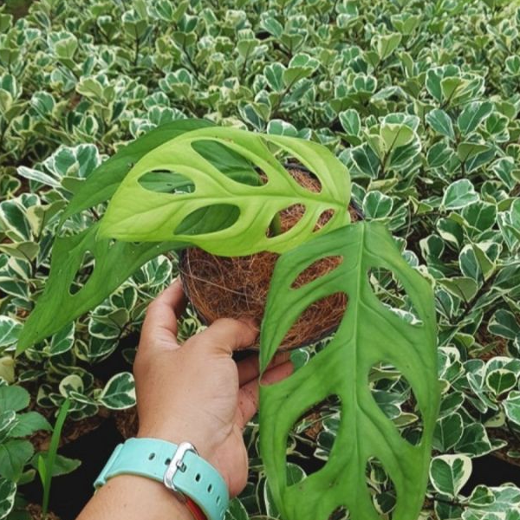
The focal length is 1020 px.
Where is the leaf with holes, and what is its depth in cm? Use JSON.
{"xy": [357, 409], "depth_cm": 50.5}
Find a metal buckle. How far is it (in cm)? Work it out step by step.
Position in the image: (177, 466)
Opposite edges: (170, 490), (185, 441)
Apparent size = sqrt((185 - 170)^2 + (490 - 441)^2) = 51 px
Real size: about 2.7 cm
Depth = focal length * real size / apparent size = 1020 * 2.7 / 51 = 54.0 cm
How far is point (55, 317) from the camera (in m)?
0.608
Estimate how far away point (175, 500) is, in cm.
54.2
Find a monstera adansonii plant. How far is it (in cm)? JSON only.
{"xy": [365, 338], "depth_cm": 51.4}
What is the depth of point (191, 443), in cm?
56.1
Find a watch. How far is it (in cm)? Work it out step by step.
Position in the image: (175, 480)
Opposite edges: (120, 444), (224, 513)
Apparent size = sqrt((224 - 120)^2 + (513 - 444)^2) = 125 px
Real size: about 6.7 cm
Depth = focal length * real size / apparent size = 1020 * 6.7 / 125 = 54.7 cm
